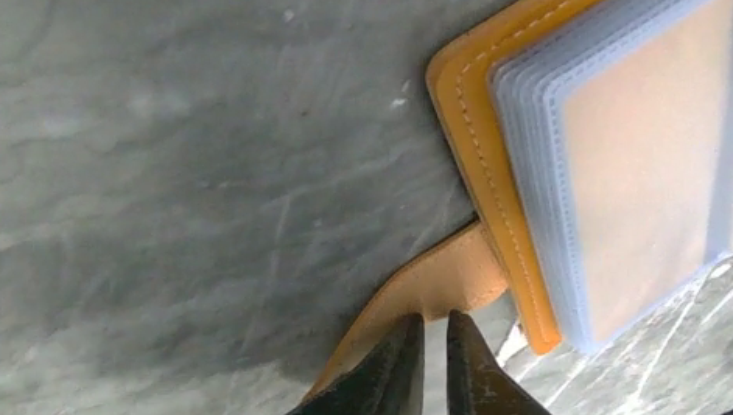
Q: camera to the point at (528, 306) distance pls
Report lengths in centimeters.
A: 15.0 centimeters
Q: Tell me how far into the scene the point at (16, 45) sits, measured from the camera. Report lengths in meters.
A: 0.083 meters
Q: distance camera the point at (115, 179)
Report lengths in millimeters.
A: 99 millimeters
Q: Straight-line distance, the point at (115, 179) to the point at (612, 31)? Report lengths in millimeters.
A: 74 millimeters
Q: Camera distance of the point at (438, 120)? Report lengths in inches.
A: 4.5 inches
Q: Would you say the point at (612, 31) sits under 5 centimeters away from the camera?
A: no
